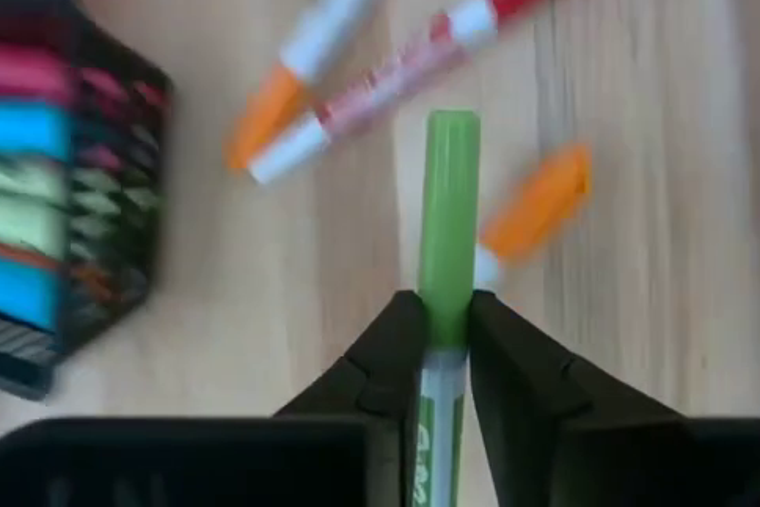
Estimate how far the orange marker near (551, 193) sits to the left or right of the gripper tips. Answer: Right: 31 millimetres
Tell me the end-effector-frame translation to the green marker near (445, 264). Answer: Left: 2 millimetres, up: 16 millimetres and back: 8 millimetres
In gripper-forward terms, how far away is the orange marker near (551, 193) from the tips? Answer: Around 38 millimetres
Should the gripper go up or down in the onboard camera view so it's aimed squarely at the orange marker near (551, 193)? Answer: Up
